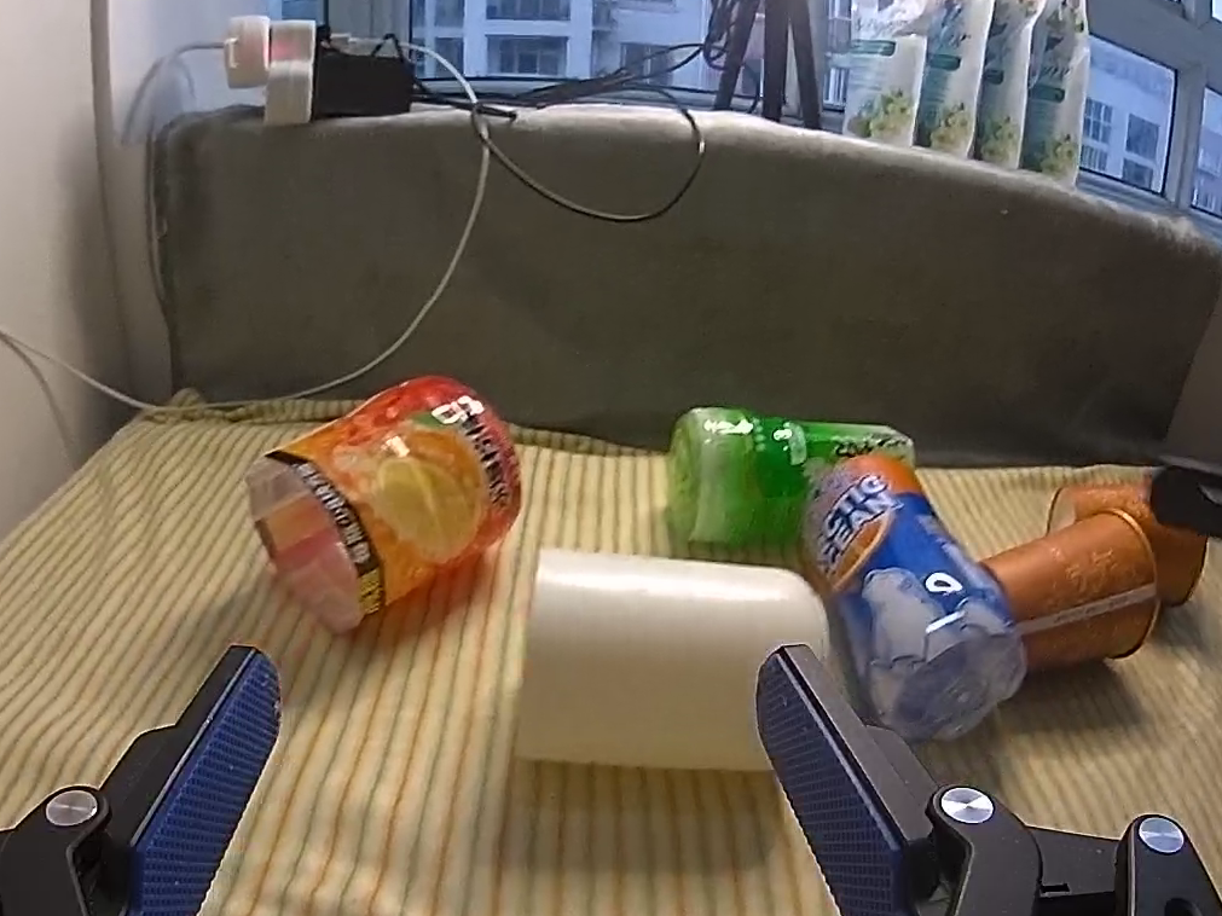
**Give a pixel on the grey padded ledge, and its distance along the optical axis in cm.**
(691,259), 45cm

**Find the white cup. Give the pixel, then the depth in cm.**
(661,660), 21cm

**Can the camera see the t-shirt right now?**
No.

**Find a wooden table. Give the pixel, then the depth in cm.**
No wooden table in this image.

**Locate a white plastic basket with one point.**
Not in the image.

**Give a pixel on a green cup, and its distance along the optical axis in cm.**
(764,470), 33cm

